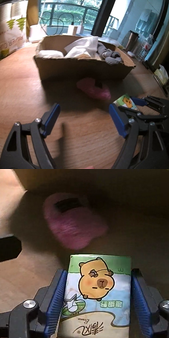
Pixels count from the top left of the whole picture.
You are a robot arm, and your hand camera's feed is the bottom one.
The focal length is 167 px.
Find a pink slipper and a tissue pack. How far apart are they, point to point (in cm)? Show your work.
Pink slipper: pixel (73, 225), depth ≈ 14.0 cm
Tissue pack: pixel (96, 295), depth ≈ 10.0 cm
Gap in the image plane ≈ 4.9 cm
Depth gap = 14.0 - 10.0 = 4.0 cm
Distance = √(gap in the image plane² + depth gap²) = √(4.9² + 4.0²) = 6.3 cm
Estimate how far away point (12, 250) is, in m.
0.111
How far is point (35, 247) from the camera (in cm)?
16.9
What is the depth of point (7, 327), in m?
0.062
